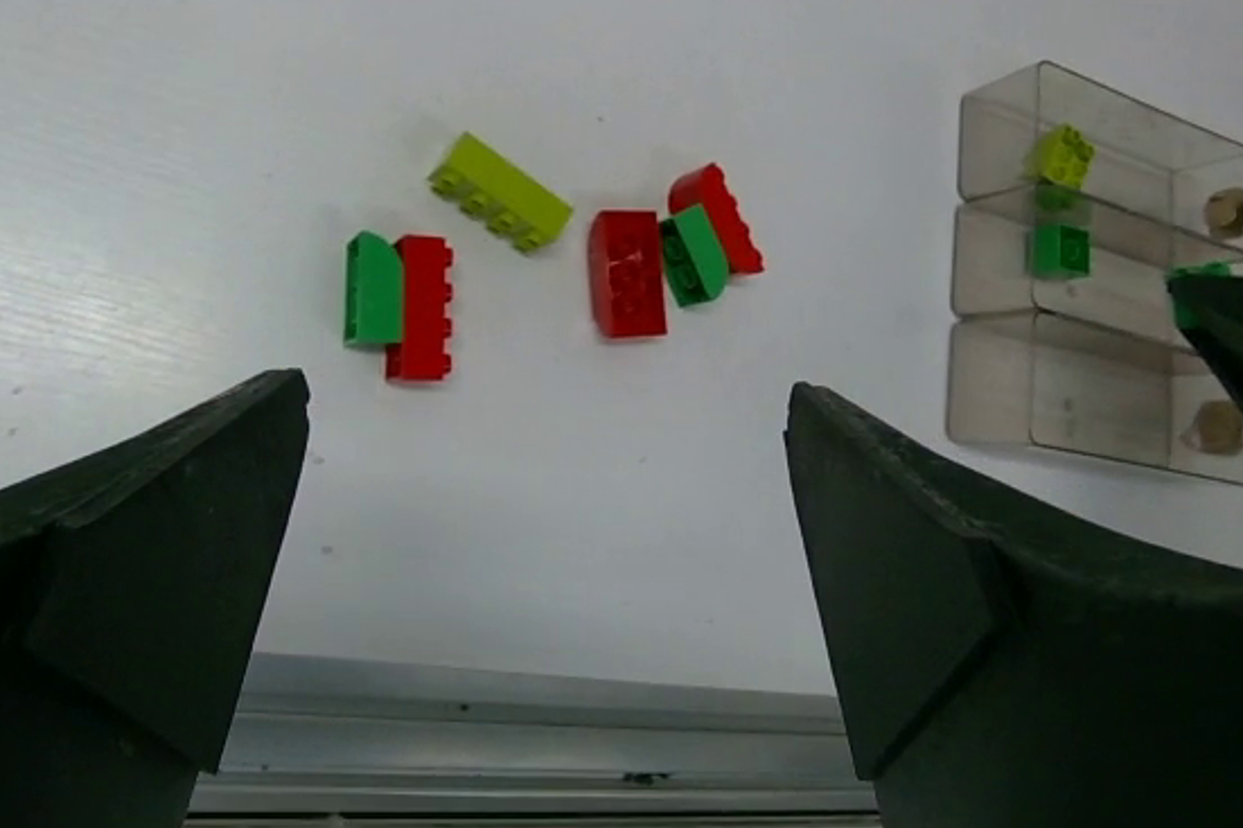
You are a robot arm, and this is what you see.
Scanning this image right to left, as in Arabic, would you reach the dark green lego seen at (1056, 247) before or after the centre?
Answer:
before
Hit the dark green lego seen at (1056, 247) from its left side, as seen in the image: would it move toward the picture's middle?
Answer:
no
